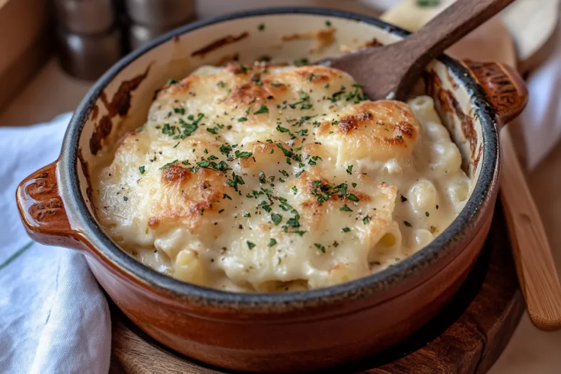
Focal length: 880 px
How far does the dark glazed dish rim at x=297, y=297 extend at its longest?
16.8 cm

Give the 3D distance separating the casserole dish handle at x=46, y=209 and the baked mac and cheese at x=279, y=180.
9.9 cm

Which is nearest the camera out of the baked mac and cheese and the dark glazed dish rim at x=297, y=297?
the dark glazed dish rim

